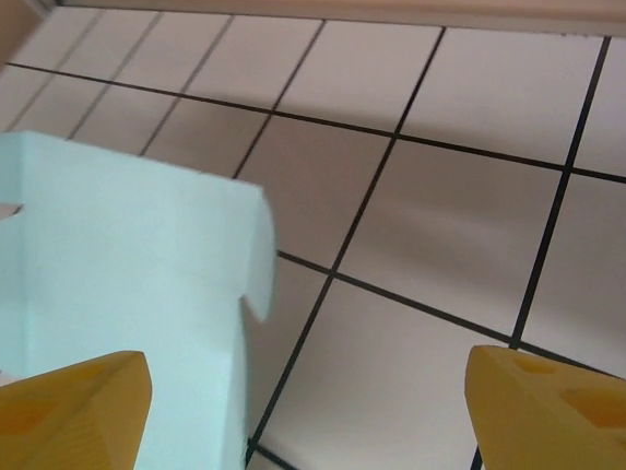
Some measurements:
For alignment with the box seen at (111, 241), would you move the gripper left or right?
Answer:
Looks like left.
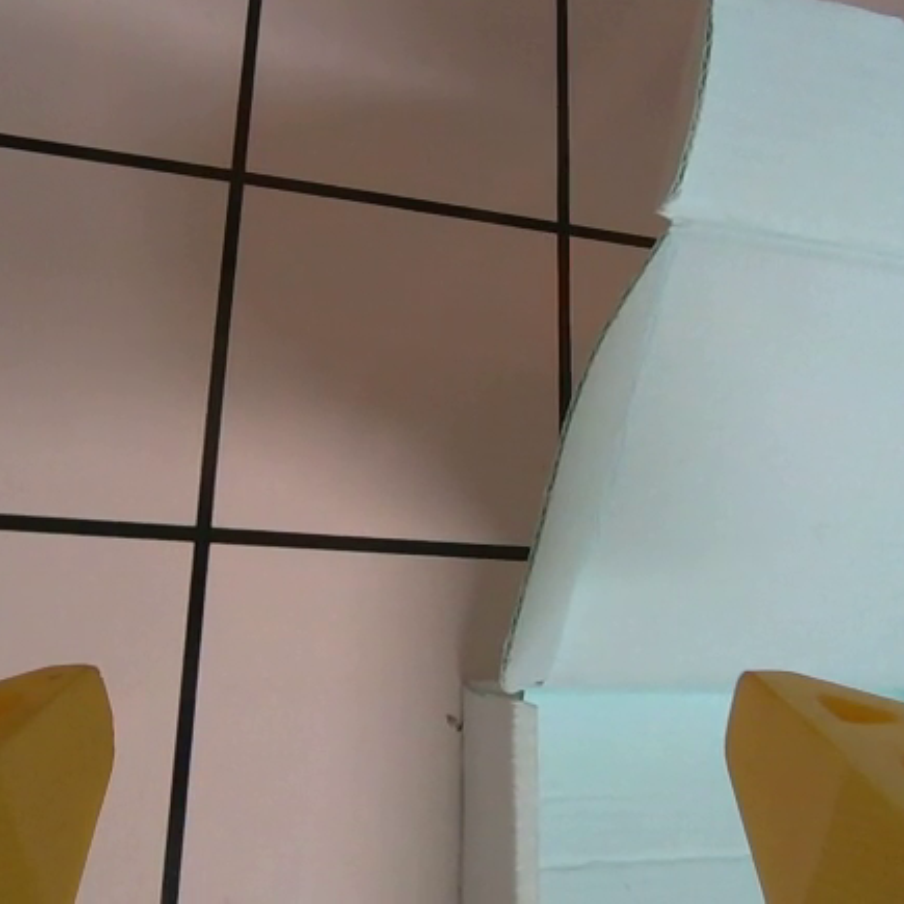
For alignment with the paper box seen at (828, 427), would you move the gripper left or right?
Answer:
Looks like right.
